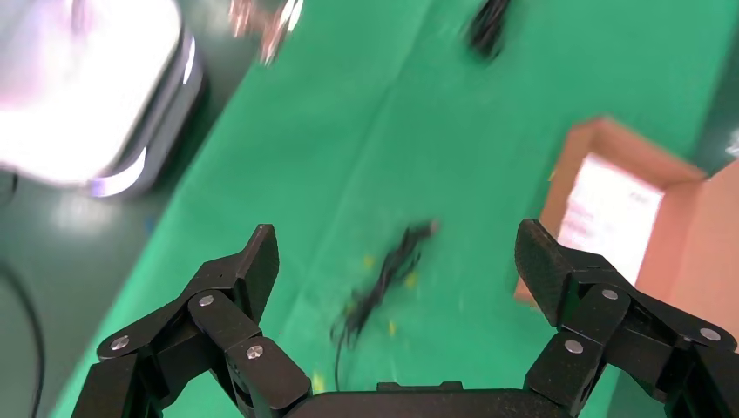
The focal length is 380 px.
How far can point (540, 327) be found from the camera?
0.487 meters

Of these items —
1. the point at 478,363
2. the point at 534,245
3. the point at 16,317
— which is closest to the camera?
the point at 534,245

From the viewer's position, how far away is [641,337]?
0.309ft

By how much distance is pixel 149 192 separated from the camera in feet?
1.257

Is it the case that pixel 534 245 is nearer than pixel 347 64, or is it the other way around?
pixel 534 245

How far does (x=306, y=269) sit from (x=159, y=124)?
212mm

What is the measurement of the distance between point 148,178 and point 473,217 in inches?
14.34

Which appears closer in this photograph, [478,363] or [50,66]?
[50,66]

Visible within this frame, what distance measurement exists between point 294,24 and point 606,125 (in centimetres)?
40.6

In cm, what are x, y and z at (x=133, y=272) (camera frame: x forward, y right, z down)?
(37.3, -23.5, 5.8)

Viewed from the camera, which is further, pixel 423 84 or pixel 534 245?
pixel 423 84

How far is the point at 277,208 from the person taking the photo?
1.346ft

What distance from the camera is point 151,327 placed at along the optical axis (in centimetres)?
9.2

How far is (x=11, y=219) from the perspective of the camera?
0.351m

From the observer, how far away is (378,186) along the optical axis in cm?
44.1

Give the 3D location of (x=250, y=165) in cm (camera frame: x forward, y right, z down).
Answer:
(40.6, -13.0, -5.1)

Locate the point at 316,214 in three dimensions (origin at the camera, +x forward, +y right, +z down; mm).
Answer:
(421, -61, 2)

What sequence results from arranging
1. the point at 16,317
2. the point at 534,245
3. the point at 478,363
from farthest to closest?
the point at 478,363 → the point at 16,317 → the point at 534,245

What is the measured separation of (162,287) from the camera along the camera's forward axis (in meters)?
0.377

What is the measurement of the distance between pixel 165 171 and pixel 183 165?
1.8cm

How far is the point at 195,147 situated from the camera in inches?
15.59

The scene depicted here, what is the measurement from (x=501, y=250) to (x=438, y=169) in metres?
0.130

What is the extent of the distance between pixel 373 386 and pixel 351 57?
377mm
